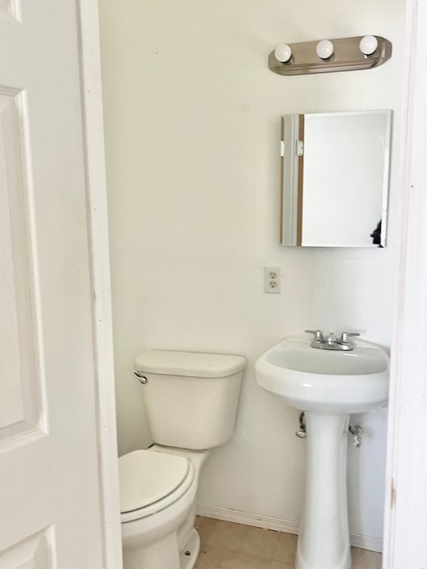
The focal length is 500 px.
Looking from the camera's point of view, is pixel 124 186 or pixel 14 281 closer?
pixel 14 281

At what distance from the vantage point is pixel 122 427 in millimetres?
2300

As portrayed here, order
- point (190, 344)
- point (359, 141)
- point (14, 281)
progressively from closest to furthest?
1. point (14, 281)
2. point (359, 141)
3. point (190, 344)

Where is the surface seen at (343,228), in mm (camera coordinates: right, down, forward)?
(484, -210, 1838)

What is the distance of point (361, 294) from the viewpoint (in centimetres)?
186

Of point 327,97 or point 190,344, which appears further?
point 190,344

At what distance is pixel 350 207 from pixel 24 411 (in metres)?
1.37

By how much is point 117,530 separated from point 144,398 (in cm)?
94

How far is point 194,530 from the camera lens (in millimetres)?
2052

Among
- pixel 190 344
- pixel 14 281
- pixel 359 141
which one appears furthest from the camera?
pixel 190 344

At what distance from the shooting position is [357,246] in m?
1.83

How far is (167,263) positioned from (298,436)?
895 millimetres

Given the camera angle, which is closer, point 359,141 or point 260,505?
point 359,141

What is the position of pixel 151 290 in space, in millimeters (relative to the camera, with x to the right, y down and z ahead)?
(-268, 28, 2165)

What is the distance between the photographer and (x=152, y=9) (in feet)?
6.58

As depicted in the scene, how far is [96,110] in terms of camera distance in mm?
996

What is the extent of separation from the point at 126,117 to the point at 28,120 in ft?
4.43

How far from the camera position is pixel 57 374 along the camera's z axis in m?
0.92

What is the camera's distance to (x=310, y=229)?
188 centimetres

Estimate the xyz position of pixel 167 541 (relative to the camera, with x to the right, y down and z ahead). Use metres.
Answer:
(-0.15, 0.87, 1.70)

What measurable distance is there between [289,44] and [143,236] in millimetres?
952

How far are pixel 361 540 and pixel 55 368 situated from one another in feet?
5.35

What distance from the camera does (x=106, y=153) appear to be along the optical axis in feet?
7.09
